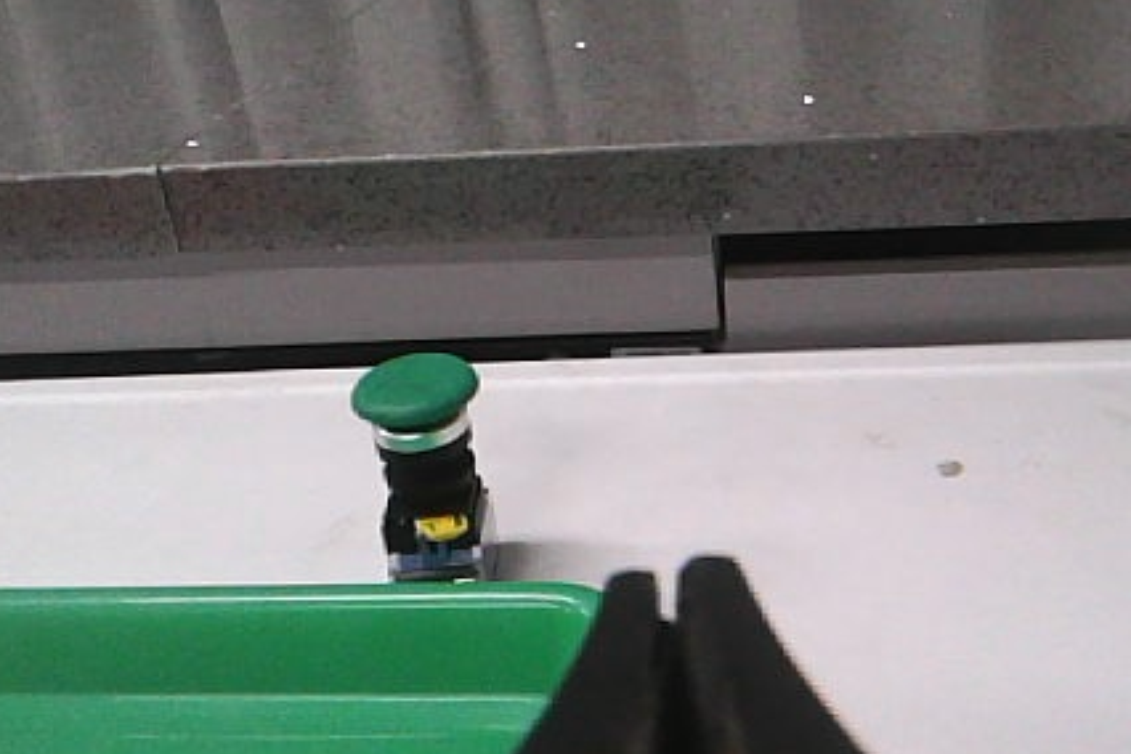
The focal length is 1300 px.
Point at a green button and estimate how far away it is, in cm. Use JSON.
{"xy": [412, 391], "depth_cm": 39.1}
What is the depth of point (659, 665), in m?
0.093
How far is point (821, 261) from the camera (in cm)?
54.6
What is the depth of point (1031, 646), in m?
0.383
